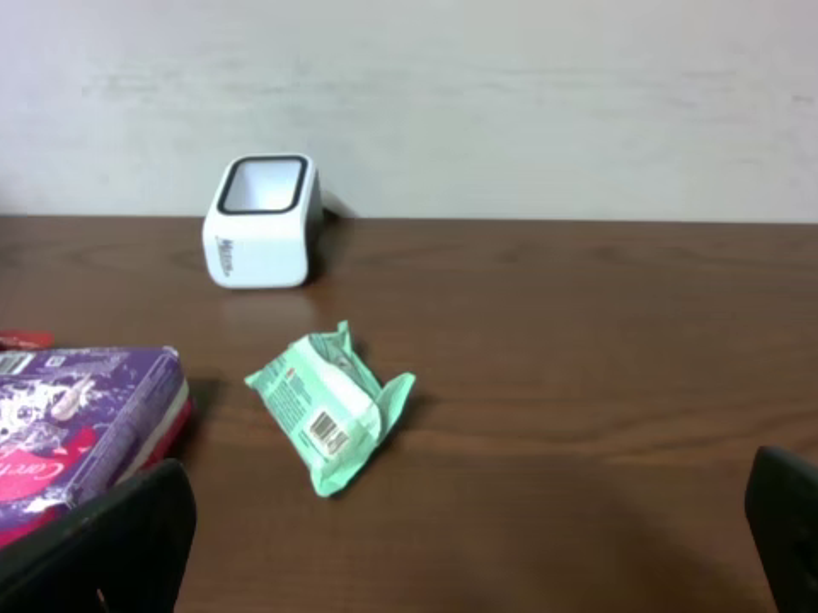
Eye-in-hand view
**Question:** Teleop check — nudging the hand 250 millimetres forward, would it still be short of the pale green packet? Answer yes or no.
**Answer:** No

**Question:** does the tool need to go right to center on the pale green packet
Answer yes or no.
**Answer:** No

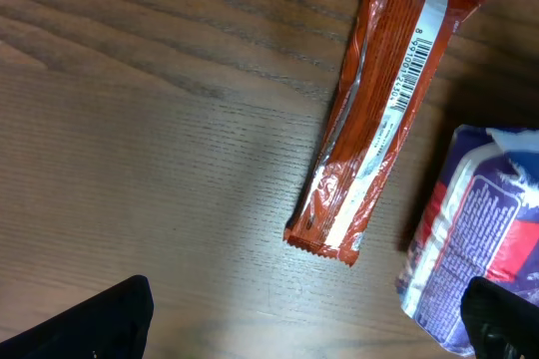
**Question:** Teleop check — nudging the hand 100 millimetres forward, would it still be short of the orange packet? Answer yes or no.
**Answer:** No

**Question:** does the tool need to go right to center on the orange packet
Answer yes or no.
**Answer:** Yes

